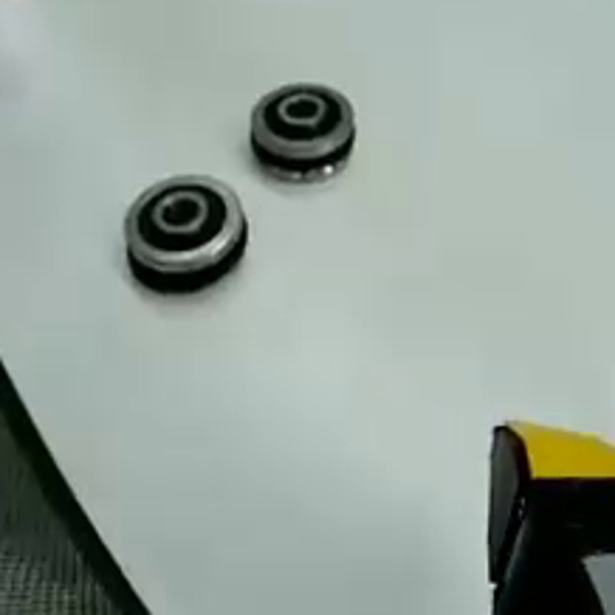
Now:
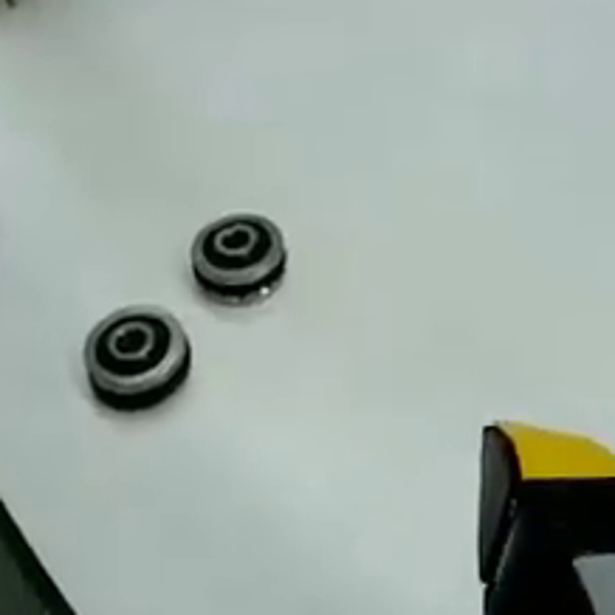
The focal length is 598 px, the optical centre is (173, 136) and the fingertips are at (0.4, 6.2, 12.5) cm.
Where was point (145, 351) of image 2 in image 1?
[196, 224]
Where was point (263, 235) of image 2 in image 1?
[332, 107]
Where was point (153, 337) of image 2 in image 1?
[206, 208]
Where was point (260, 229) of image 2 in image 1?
[329, 101]
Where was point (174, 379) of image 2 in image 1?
[228, 258]
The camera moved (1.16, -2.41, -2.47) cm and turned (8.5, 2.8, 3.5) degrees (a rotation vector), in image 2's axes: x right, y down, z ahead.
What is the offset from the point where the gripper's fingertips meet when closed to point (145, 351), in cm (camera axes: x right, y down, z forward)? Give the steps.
Match in image 1: (196, 224)
Lens distortion: too large to triangulate
Estimated depth ≈ 22.8 cm
Right of the camera ≈ -1.1 cm
Down from the camera ≈ 8.6 cm
From the fingertips = (right, down, depth) - fingertips = (-1.1, 8.6, 22.8) - (0.4, 6.2, 12.5) = (-1.5, 2.4, 10.3) cm
Would the fingertips close on that exact spot? no
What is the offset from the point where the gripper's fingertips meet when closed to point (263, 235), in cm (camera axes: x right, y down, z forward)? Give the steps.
Match in image 1: (332, 107)
Lens distortion: small
With the camera's turn undone = (332, 107) rotated by (-8.5, -2.8, -3.5) degrees = (302, 187)
Parallax in y = 187 - 235 = -48 px
Pixels from centre = 187 - 136 = 51 px
Depth = (focal length × move down - pixels from centre × move ahead) / parallax = (598 × (-2.41) - 51 × (-2.47)) / (-48) = (-1441.18 - (-125.97)) / (-48) = -1315.21 / (-48) = 27.4 cm
Right of the camera = (x - centre x) × depth / focal length = (263 - 173) × 27.4 / 598 = 4.1 cm
Down from the camera = (y - centre y) × depth / focal length = (235 - 136) × 27.4 / 598 = 4.5 cm
From the fingertips = (right, down, depth) - fingertips = (4.1, 4.5, 27.4) - (0.4, 6.2, 12.5) = (3.7, -1.7, 14.9) cm
Would the fingertips close on that exact spot? no
